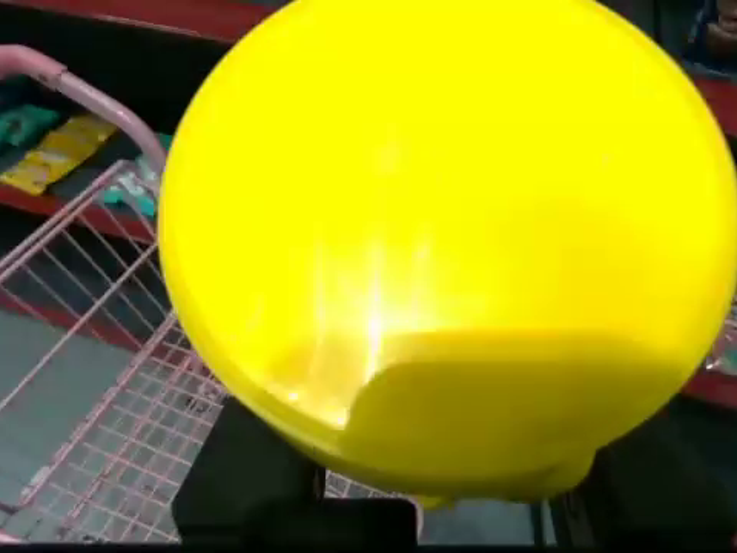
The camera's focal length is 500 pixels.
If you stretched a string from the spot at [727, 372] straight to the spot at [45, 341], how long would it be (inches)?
Approx. 59.2 in
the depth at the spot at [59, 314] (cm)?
Approx. 126.7 cm
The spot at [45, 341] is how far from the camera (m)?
Approx. 1.329 m
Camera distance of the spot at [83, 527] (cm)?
Approx. 104.9 cm
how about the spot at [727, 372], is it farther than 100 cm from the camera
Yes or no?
No
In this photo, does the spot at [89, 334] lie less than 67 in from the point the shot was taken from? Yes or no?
Yes
